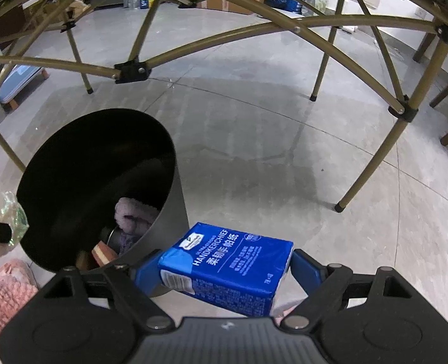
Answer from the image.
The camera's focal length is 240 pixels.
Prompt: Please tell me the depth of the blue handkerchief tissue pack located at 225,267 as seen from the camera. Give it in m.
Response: 0.115 m

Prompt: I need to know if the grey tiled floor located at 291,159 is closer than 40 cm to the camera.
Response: no

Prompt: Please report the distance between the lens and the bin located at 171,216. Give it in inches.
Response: 9.1 in

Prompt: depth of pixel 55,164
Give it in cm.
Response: 28.0 cm

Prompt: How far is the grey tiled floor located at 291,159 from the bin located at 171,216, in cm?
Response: 44.9 cm

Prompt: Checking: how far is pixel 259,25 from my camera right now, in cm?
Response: 22.4 cm

